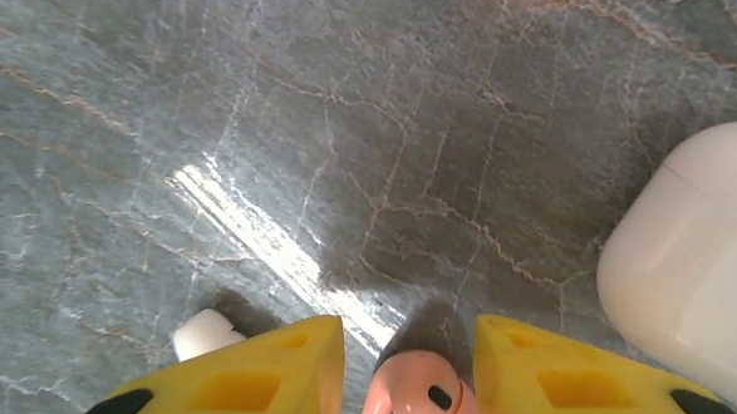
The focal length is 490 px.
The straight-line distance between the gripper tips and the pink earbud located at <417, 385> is 1.4 cm.
